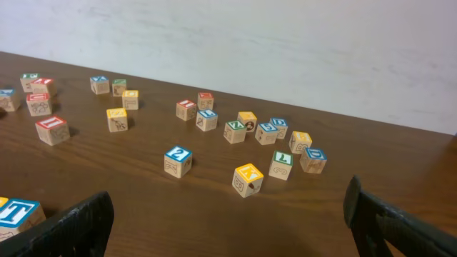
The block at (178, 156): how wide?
4.3 centimeters
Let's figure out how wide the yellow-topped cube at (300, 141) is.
4.0 centimeters
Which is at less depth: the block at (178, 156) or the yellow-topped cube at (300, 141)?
the block
